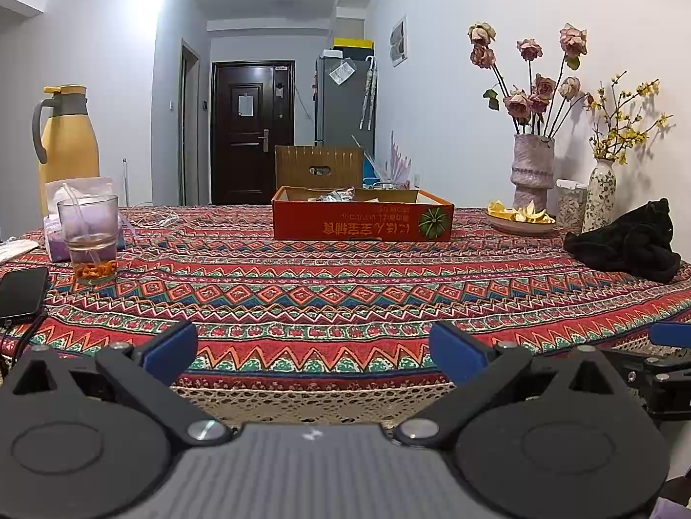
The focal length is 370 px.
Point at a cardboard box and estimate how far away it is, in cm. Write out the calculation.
Pixel: (399, 216)
Endpoints: (273, 213), (453, 216)
Span in the image = √((453 - 273)² + (216 - 213)²) = 180 px
Actual span ≈ 31.8 cm
Distance = focal length · actual span / span in the image = 370 · 31.8 / 180 = 65.4 cm
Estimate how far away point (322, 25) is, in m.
4.345
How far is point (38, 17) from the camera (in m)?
2.304
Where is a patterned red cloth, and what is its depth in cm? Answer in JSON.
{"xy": [283, 315], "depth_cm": 34.7}
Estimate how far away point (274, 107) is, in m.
4.798
